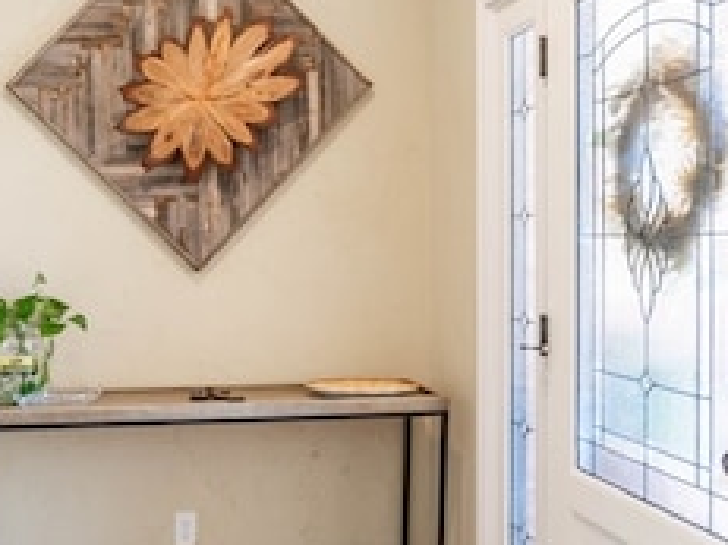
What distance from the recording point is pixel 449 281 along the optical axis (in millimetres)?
3148

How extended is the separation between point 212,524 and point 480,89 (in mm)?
1670

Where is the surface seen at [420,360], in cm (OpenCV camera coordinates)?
(18, 31, 332)

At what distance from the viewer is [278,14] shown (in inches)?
126

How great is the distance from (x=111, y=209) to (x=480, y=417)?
1.37 meters

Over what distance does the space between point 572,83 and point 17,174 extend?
1.76 metres

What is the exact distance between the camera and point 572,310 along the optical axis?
7.74 feet

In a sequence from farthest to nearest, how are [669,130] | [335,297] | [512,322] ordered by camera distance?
[335,297], [512,322], [669,130]

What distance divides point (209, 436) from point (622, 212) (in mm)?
1615

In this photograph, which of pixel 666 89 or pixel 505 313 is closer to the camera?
pixel 666 89

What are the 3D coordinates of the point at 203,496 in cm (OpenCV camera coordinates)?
(-56, 76, 312)

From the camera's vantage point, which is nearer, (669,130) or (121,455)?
(669,130)

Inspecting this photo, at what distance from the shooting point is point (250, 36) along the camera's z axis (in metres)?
3.14

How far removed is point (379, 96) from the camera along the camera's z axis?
10.8 ft

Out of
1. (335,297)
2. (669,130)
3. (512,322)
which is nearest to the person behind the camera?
(669,130)

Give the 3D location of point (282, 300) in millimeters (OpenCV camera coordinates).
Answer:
(-294, 100, 3202)

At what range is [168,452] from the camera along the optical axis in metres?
3.09

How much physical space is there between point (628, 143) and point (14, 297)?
1933mm

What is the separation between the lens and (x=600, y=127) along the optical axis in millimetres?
2254

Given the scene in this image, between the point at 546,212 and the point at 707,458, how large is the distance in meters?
0.81

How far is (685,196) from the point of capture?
195 centimetres

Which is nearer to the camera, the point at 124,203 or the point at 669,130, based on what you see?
the point at 669,130

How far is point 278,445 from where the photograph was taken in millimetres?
3181
